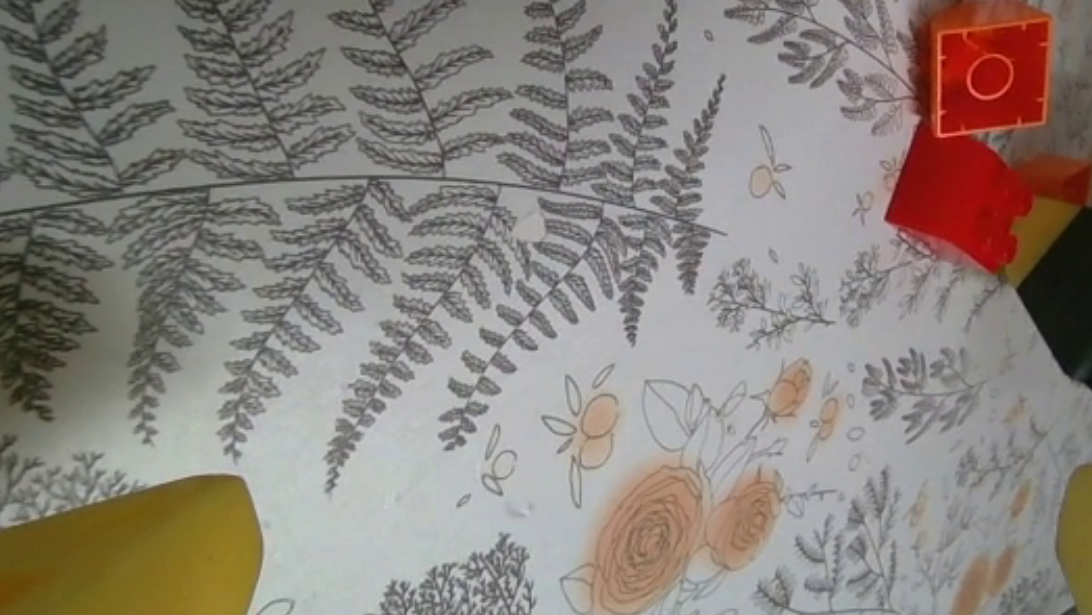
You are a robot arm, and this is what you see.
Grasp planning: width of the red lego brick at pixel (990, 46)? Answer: 3.4 centimetres
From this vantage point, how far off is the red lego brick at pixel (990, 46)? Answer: 22.7 centimetres
